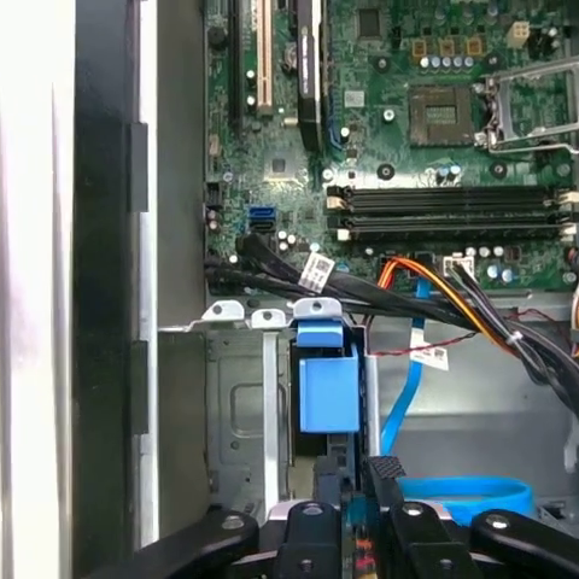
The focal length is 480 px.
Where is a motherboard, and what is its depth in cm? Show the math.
Pixel: (355, 151)
Edge pixels: (206, 145), (555, 145)
Size in pixels = 555 − 206 = 349 px
True size ≈ 23.3 cm
Distance from the camera = focal length × true size ÷ size in pixels = 480 × 23.3 ÷ 349 = 32.0 cm
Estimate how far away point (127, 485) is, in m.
0.16
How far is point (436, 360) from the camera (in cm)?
27.3
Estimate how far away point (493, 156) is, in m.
0.33
